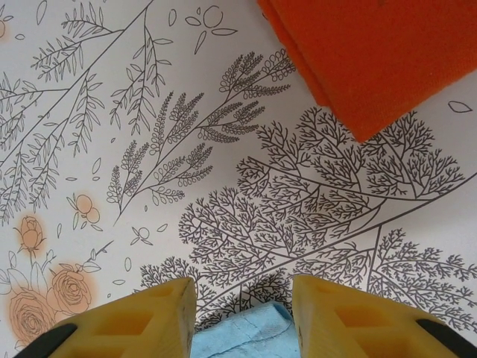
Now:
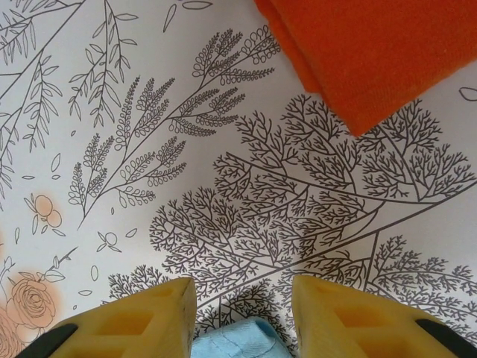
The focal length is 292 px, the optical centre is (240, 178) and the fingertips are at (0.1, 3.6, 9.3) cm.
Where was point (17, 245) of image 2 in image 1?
[59, 239]
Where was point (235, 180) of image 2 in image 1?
[255, 180]
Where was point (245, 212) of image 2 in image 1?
[264, 209]
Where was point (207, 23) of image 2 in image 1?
[232, 47]
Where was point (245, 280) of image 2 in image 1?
[263, 269]
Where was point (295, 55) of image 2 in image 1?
[308, 76]
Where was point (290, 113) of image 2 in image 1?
[303, 123]
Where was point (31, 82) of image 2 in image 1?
[78, 96]
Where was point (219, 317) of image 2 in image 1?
[240, 303]
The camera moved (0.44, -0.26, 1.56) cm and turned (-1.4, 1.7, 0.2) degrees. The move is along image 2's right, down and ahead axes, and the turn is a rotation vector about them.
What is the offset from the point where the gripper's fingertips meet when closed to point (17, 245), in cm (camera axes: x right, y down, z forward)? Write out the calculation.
Match in image 1: (59, 239)
Lens distortion: small
Corrected for the turn = (59, 239) rotated by (1.4, -1.7, -0.2) degrees = (48, 233)
Disparity in x = 48 - 17 = 31 px
Pixels from centre = 48 - 240 = -192 px
Depth = (focal length * move right - pixels from centre * move ahead) / disparity = (292 * 0.44 - (-192) * 1.56) / 31 = (128.48 - (-299.52)) / 31 = 428 / 31 = 13.8 cm
Right of the camera ~ -10.7 cm
Down from the camera ~ 3.2 cm
Offset = (right, down, depth) - fingertips = (-10.7, 3.2, 13.8) - (0.1, 3.6, 9.3) = (-10.8, -0.4, 4.5) cm
Between the fingers? no
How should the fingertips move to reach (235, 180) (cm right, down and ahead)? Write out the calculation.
Match in image 1: (255, 180)
Lens distortion: small
Corrected for the turn = (255, 180) rotated by (1.4, -1.7, -0.2) degrees = (246, 173)
Disparity in x = 246 - 235 = 11 px
Pixels from centre = 246 - 240 = 6 px
Depth = (focal length * move right - pixels from centre * move ahead) / disparity = (292 * 0.44 - 6 * 1.56) / 11 = (128.48 - 9.36) / 11 = 119.12 / 11 = 10.8 cm
Right of the camera = (x - centre x) * depth / focal length = (235 - 240) * 10.8 / 292 = -0.2 cm
Down from the camera = (y - centre y) * depth / focal length = (180 - 178) * 10.8 / 292 = 0.1 cm
Offset = (right, down, depth) - fingertips = (-0.2, 0.1, 10.8) - (0.1, 3.6, 9.3) = (-0.3, -3.5, 1.5) cm
Between the fingers? no
